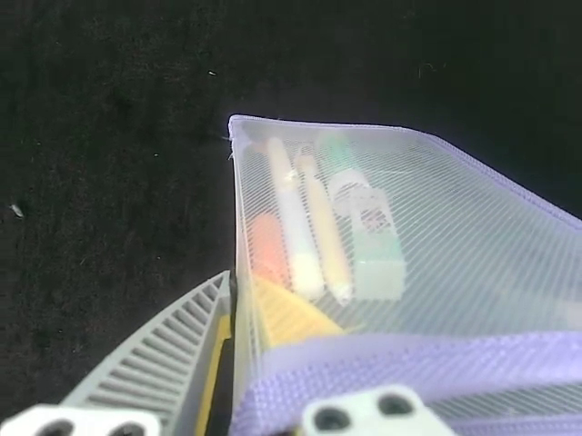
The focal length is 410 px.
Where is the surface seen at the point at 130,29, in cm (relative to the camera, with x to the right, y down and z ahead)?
(-8.7, -10.6, 24.0)

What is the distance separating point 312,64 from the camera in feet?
0.833

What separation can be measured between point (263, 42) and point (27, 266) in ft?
0.645

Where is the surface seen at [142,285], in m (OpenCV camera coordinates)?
(-0.088, 0.047, 0.263)

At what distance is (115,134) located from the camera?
0.248 meters

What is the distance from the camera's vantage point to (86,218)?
0.253m

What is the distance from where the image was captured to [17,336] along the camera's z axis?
25.8 cm

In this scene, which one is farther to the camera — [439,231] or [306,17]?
[306,17]

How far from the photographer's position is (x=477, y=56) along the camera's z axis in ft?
0.867

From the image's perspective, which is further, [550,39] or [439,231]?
[550,39]

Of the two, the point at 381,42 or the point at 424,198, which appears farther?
the point at 381,42

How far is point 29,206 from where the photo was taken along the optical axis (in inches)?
9.77

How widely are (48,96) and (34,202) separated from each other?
0.063 metres

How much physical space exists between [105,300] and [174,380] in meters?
0.212

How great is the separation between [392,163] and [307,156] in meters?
0.045

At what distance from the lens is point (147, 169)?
0.253m

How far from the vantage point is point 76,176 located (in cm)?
24.9

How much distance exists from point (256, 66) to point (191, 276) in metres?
0.137

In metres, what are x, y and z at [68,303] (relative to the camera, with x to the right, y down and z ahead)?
(-0.132, 0.057, 0.259)

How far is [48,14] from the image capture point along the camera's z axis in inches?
9.20
